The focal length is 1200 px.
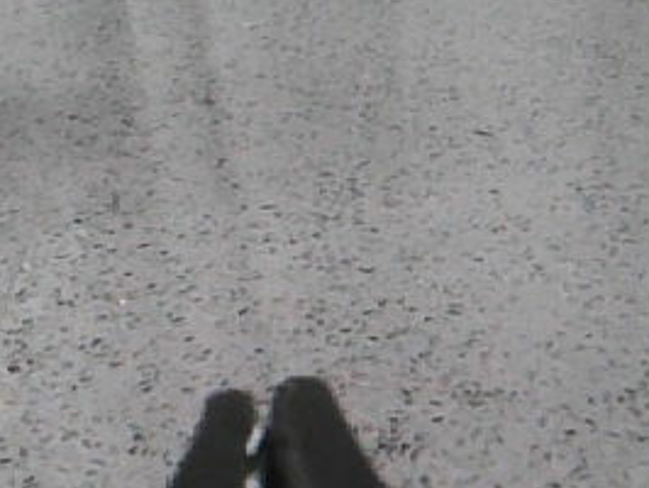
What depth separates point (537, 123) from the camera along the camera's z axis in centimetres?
34.5

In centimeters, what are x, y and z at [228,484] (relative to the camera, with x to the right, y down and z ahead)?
(-0.7, 1.8, 9.3)

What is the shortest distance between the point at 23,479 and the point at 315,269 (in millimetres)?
88

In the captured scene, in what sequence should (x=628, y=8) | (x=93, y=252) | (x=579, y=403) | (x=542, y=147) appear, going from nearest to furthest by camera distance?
(x=579, y=403) < (x=93, y=252) < (x=542, y=147) < (x=628, y=8)

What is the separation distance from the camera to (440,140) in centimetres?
33.8

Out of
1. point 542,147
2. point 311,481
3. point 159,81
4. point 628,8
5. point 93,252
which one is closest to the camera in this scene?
point 311,481

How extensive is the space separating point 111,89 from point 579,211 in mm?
153

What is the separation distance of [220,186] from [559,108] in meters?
0.10

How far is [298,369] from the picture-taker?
0.25 metres

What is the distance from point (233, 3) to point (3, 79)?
0.312ft

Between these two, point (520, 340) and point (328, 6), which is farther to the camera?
point (328, 6)

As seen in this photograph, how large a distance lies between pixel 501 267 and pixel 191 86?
13.4cm

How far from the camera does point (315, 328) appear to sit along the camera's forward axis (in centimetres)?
26.4

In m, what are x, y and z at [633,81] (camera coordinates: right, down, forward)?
(0.094, -0.049, 0.368)

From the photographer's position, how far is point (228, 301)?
10.74 inches

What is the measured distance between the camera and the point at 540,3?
42.6cm

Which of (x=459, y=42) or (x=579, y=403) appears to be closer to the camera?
(x=579, y=403)

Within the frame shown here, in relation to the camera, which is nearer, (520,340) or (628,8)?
(520,340)

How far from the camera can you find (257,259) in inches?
11.31

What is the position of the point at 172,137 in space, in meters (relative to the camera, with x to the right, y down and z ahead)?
(-0.044, -0.031, 0.344)

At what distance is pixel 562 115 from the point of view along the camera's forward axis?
349 millimetres

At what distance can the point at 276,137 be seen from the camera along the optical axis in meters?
0.34

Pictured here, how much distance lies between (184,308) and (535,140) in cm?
12.0
